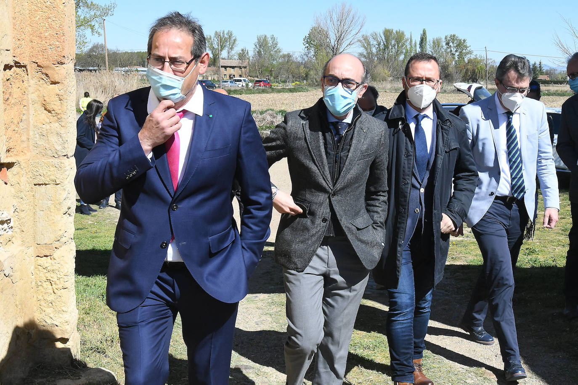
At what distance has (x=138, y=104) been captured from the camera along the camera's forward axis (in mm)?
2502

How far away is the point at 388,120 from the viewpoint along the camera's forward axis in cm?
365

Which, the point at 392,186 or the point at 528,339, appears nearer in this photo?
the point at 392,186

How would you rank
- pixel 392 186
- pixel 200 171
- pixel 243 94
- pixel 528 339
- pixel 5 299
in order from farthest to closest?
pixel 243 94
pixel 528 339
pixel 392 186
pixel 5 299
pixel 200 171

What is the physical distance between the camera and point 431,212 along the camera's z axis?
11.9ft

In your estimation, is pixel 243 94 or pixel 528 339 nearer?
pixel 528 339

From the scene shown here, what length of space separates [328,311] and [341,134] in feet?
3.43

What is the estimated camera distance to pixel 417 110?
3689mm

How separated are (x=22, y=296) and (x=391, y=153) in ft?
7.88

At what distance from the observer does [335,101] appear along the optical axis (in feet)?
10.6

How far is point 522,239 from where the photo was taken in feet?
14.2

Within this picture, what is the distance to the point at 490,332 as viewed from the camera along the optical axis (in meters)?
4.82

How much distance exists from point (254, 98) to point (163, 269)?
38.5 m

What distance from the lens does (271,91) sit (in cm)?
4988

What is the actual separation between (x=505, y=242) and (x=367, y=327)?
5.05 ft

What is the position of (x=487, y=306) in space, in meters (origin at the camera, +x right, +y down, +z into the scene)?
(1.67, 0.96, 4.72)

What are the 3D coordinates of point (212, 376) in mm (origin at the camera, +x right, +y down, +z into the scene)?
(-357, 860, 2621)

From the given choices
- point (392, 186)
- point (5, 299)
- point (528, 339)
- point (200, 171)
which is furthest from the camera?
point (528, 339)

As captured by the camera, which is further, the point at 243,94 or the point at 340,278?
the point at 243,94

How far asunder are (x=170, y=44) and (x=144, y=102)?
0.31 metres

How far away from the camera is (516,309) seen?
17.0 ft

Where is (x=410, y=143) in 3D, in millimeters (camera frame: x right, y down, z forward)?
(775, -313, 3580)

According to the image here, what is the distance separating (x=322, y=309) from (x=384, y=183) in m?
0.84
